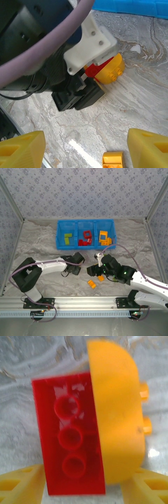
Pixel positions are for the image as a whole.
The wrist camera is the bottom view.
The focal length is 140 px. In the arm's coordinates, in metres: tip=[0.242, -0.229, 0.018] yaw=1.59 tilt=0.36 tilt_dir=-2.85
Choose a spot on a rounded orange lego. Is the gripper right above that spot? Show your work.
Rounded orange lego: pixel (117, 413)
Where the gripper would land: (82, 471)
Error right in the image ≈ 0.018 m
Error up in the image ≈ 0.042 m
Image right, in the arm's axes = (cos(yaw), sin(yaw)) = (cos(1.59), sin(1.59)) = (-0.019, 1.000)
Image up, in the arm's axes = (-sin(yaw), cos(yaw)) = (-1.000, -0.019)
Move = error right × image right + error up × image up = 0.018 × (-0.019, 1.000) + 0.042 × (-1.000, -0.019) = (-0.042, 0.017) m
Target = tip + move = (0.242, -0.229) + (-0.042, 0.017) = (0.200, -0.212) m
Distance to move = √((-0.042)² + 0.017²) = 0.045 m
Lined up (within 0.02 m)? 0.045 ≥ 0.02, so no
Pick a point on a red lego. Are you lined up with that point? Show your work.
Red lego: pixel (69, 448)
Where the gripper would land: (82, 471)
Error right in the image ≈ -0.005 m
Error up in the image ≈ 0.022 m
Image right, in the arm's axes = (cos(yaw), sin(yaw)) = (cos(1.59), sin(1.59)) = (-0.019, 1.000)
Image up, in the arm's axes = (-sin(yaw), cos(yaw)) = (-1.000, -0.019)
Move = error right × image right + error up × image up = -0.005 × (-0.019, 1.000) + 0.022 × (-1.000, -0.019) = (-0.022, -0.005) m
Target = tip + move = (0.242, -0.229) + (-0.022, -0.005) = (0.220, -0.234) m
Distance to move = √((-0.022)² + (-0.005)²) = 0.023 m
Lined up (within 0.02 m)? 0.023 ≥ 0.02, so no
